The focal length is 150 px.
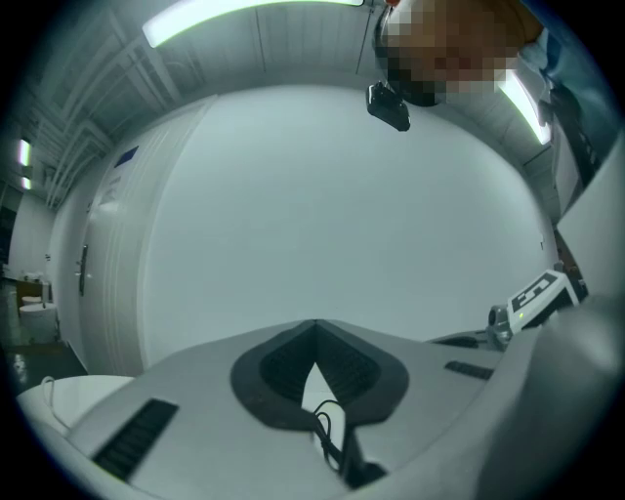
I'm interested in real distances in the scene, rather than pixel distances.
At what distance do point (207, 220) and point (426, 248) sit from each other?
659 mm

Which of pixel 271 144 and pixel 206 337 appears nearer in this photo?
pixel 206 337

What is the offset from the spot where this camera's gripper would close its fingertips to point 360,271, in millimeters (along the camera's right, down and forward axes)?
(109, 5, 251)

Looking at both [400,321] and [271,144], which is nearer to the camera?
[400,321]

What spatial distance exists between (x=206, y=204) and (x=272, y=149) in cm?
27.9

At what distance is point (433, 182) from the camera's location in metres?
0.44

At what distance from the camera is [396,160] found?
0.45 m

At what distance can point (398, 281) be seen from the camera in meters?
0.36

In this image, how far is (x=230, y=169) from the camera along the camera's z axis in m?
0.41

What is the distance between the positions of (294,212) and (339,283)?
0.22 metres

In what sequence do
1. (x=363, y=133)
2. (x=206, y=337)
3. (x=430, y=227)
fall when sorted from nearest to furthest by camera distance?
(x=206, y=337)
(x=430, y=227)
(x=363, y=133)

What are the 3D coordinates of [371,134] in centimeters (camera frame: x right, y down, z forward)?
(22.4, -45.1, 47.1)

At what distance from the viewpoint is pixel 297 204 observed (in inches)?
15.43

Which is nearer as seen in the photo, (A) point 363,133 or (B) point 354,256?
(B) point 354,256

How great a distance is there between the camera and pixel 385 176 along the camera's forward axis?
1.401 feet

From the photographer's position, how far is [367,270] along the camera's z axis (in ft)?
1.19

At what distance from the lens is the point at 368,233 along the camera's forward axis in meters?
0.38

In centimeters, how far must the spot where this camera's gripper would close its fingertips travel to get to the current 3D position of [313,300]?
24.4

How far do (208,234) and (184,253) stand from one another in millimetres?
101

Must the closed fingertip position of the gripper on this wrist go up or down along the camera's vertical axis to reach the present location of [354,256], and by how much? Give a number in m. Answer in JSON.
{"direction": "up", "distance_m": 0.035}

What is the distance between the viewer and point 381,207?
401 mm

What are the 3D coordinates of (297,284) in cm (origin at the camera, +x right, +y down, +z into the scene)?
(-4.1, 8.7, 35.0)

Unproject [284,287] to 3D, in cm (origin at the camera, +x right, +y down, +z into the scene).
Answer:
(-7.2, 9.4, 34.8)

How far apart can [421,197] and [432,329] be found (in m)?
0.42

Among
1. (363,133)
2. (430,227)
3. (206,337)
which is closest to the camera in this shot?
(206,337)

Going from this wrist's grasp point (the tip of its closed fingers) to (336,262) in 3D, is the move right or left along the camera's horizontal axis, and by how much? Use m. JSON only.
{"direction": "right", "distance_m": 0.047}

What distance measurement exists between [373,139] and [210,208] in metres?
0.62
